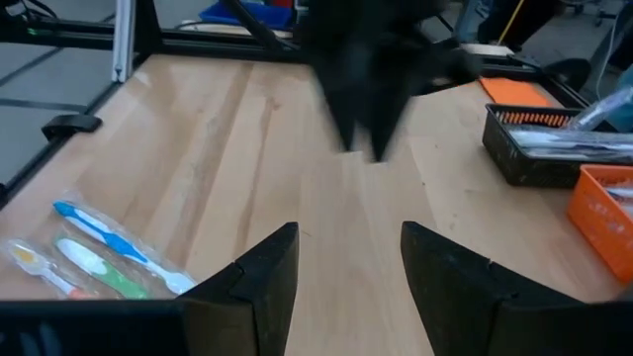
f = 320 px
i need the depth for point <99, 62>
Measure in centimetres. Estimated at 55.6 centimetres.
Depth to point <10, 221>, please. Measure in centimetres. The camera is 28.8 centimetres from point <10, 221>.
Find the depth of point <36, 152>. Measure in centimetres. That's 35.8 centimetres.
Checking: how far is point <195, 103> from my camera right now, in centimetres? The camera is 45.6 centimetres from point <195, 103>.
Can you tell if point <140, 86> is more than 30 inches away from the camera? No
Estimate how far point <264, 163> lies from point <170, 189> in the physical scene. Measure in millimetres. Roughly 104 millimetres.
